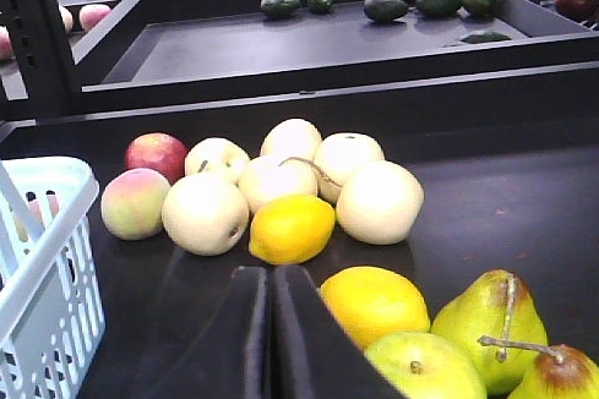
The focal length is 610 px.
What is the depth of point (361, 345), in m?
0.435
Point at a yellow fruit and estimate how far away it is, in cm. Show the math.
Pixel: (290, 229)
Edge pixels: (250, 229), (332, 229)
Size in the image = 332 - 250 = 82 px
Actual size ~ 7.9 cm
Depth = focal length * actual size / size in the image = 610 * 7.9 / 82 = 58.8 cm
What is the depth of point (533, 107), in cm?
79.3
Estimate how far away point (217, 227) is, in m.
0.583
